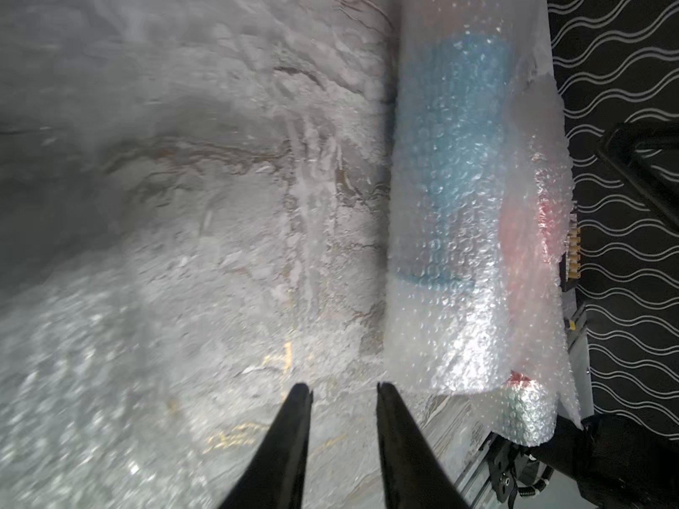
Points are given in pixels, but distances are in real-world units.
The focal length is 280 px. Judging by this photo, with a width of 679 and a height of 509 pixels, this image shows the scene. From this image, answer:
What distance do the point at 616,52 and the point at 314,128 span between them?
0.553 meters

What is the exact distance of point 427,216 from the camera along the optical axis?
0.211 metres

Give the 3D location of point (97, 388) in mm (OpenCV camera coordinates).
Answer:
(-120, 62, 147)

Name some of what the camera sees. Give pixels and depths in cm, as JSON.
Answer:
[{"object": "blue tube", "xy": [451, 175], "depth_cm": 20.3}]

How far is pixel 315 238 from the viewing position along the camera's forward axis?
0.689ft

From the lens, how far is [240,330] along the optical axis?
18.4 cm

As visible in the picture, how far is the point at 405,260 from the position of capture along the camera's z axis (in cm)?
22.1

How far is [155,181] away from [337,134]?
4.94 inches

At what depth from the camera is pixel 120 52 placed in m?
0.143

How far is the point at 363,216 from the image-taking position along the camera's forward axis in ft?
0.770

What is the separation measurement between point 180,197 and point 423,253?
0.534ft

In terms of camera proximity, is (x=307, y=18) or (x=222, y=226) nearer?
(x=222, y=226)

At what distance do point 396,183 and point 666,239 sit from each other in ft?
1.748

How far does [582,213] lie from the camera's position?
528mm

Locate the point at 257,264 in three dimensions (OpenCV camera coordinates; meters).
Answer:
(-0.053, 0.005, 0.188)

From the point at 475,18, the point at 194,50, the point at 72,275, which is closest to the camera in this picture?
the point at 72,275

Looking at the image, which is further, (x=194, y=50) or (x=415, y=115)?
(x=415, y=115)

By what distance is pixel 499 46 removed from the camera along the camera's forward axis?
0.194 metres
